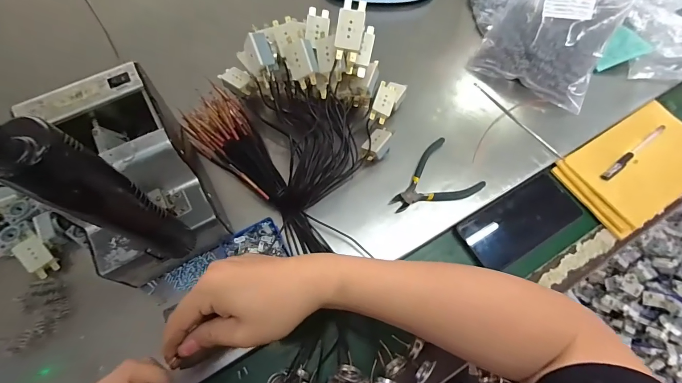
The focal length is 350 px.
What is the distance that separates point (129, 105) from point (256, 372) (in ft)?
1.142

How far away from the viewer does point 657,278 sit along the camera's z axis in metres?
0.838

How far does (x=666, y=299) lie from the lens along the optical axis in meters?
0.780

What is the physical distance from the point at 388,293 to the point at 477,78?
1.377 ft

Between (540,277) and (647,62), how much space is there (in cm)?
41.3

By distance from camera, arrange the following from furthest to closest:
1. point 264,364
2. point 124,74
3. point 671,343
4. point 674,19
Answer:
point 671,343 → point 674,19 → point 264,364 → point 124,74

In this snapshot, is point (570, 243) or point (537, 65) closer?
point (570, 243)

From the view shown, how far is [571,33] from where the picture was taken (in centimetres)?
48.5

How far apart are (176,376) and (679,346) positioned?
3.286 feet

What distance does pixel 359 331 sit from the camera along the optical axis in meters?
0.397

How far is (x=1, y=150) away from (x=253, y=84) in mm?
345

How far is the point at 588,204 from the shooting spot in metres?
0.483

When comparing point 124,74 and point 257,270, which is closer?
point 257,270

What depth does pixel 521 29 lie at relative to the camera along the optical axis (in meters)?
0.520

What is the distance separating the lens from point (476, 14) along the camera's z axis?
60.4cm

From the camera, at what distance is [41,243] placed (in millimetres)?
404

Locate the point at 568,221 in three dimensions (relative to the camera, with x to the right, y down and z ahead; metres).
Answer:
(0.309, 0.041, 0.470)

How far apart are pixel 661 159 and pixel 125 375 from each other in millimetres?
698

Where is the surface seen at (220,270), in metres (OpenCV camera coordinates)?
(-0.098, 0.064, 0.281)

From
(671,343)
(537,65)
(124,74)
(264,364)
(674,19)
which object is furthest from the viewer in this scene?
(671,343)

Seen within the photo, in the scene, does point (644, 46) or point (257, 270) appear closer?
point (257, 270)

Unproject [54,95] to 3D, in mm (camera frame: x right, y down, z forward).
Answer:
(-285, -96, 343)

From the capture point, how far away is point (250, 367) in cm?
39.9
